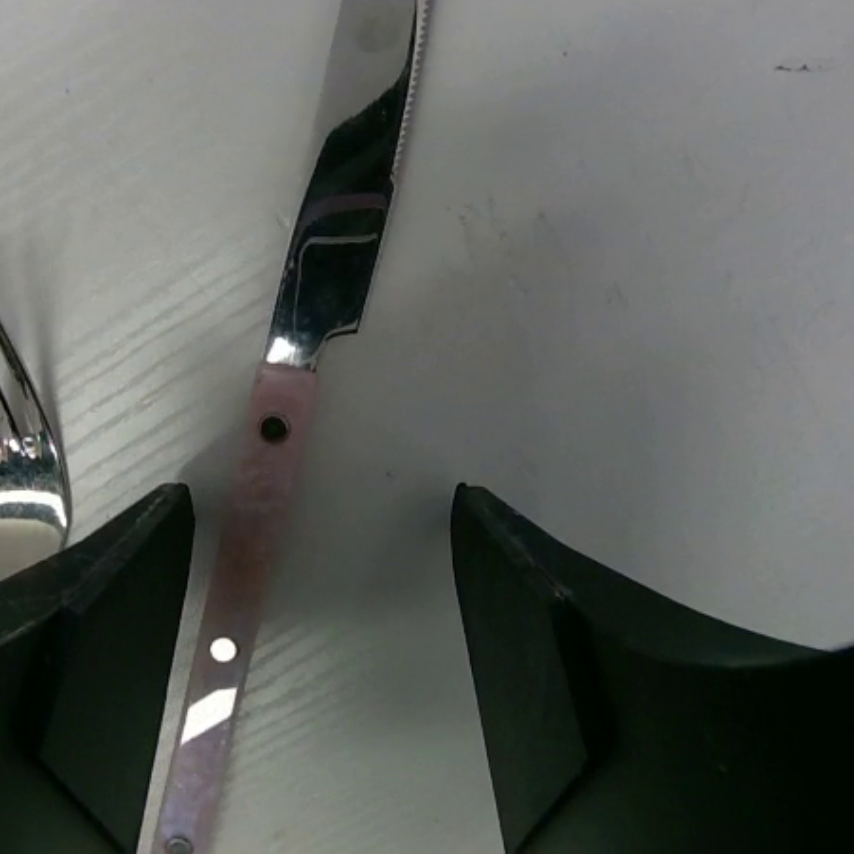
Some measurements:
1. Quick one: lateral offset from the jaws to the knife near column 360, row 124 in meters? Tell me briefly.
Approximately 0.007 m right.
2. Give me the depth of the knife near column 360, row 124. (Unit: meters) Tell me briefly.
Estimated at 0.140 m.
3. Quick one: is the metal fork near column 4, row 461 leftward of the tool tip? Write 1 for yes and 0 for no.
1
